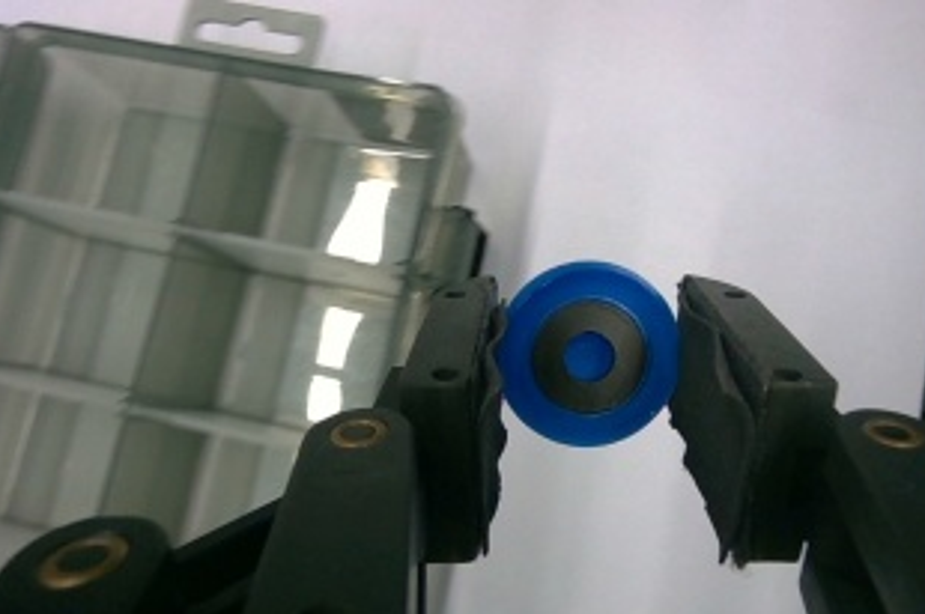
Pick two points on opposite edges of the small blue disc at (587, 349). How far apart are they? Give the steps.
True size: about 2.6 cm
Edges: (587, 263), (587, 445)
Size in pixels = 445 - 263 = 182 px
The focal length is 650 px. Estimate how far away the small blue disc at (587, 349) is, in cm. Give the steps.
Depth = focal length * true size / size in pixels = 650 * 2.6 / 182 = 9.3 cm
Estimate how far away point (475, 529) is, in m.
0.082
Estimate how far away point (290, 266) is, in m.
0.187
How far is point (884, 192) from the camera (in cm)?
19.4
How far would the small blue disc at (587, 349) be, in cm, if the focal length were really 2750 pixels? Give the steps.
Depth = focal length * true size / size in pixels = 2750 * 2.6 / 182 = 39.3 cm
